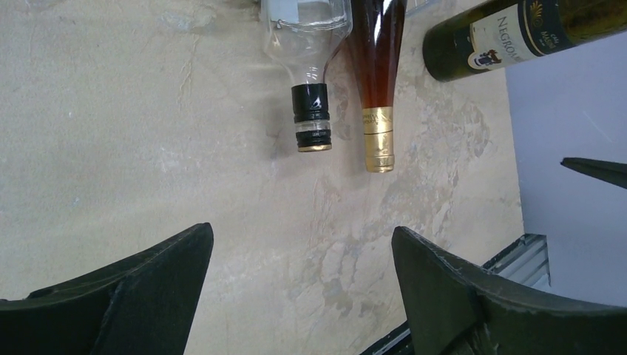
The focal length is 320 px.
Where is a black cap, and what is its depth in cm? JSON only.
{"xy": [310, 96], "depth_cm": 25.2}
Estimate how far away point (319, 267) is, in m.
0.324
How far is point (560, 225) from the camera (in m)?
0.553
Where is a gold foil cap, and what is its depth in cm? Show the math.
Position in the image: (377, 116)
Opposite edges: (377, 108), (381, 171)
Span in the image = √((381 − 377)² + (171 − 108)²) = 63 px
Actual span ≈ 6.1 cm
Depth = focal length × actual span ÷ span in the image = 320 × 6.1 ÷ 63 = 31.0 cm
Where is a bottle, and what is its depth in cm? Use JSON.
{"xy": [510, 31], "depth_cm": 31.5}
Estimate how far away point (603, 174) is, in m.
0.176
